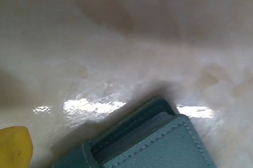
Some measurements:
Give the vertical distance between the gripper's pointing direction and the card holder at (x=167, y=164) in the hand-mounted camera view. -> Down by 2.8cm
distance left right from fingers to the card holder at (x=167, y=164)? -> Right by 0.7cm
